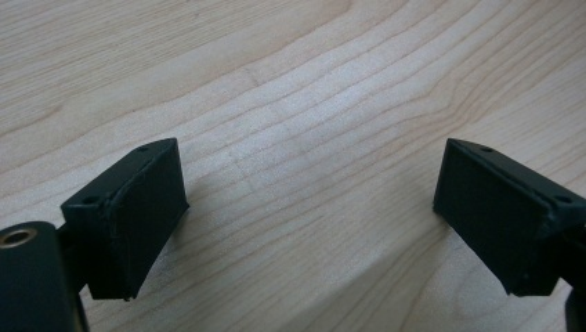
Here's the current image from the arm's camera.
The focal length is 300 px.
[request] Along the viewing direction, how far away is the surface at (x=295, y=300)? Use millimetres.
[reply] It's about 92 mm away.
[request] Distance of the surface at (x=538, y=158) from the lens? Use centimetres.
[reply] 11.4 cm or so.
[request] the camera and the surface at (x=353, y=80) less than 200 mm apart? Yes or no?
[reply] yes
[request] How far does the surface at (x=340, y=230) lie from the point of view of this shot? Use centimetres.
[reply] It's 10.1 cm away.
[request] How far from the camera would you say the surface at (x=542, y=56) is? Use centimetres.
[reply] I'd estimate 13.3 cm.
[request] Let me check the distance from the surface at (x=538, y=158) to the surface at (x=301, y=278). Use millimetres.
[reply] Roughly 100 mm in a straight line.
